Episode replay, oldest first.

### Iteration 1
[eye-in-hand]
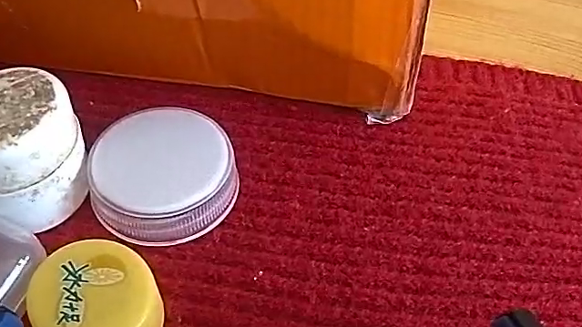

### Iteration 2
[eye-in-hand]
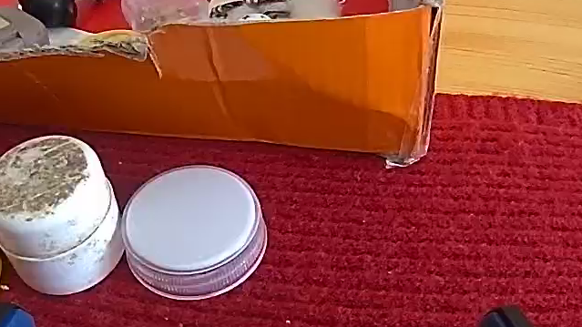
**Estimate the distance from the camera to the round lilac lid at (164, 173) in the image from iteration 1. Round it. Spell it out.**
five inches

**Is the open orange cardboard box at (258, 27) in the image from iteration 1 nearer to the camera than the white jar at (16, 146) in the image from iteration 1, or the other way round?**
the white jar

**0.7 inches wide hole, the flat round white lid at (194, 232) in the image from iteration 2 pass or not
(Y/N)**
N

